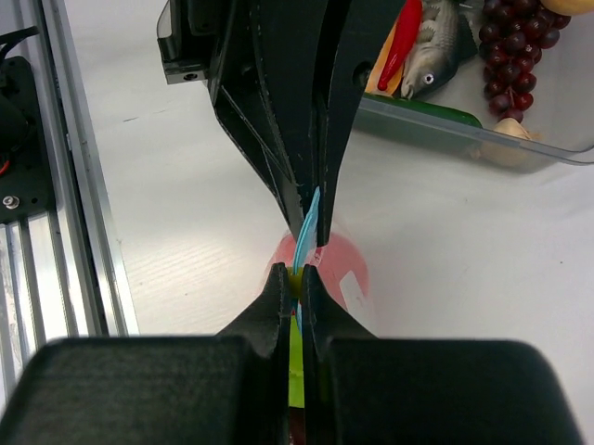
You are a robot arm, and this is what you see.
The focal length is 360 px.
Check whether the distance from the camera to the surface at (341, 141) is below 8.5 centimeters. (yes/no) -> no
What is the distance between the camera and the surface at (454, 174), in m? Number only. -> 0.386
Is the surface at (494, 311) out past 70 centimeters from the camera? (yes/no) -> no
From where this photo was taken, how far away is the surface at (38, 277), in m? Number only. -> 0.356
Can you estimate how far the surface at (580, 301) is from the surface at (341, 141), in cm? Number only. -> 34.5
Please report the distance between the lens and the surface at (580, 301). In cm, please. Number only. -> 34.7
